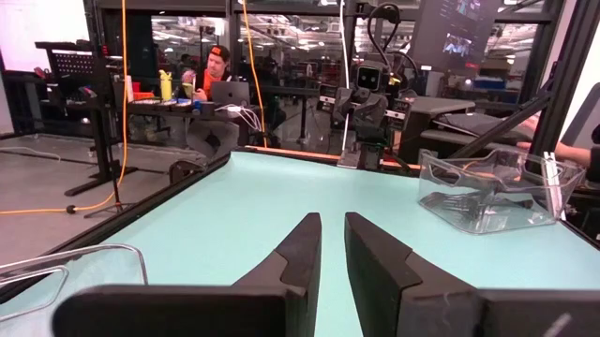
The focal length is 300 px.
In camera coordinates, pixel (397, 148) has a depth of 1131 millimeters.
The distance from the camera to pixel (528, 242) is 489 millimeters.
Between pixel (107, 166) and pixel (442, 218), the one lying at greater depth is pixel (107, 166).
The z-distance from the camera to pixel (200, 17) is 3418 millimeters.
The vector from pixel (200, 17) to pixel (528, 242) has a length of 3797 millimeters.
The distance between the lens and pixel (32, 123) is 3925 millimeters.
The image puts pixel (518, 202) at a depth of 530 millimeters.
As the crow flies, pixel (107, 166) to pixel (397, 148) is 2679 millimeters.
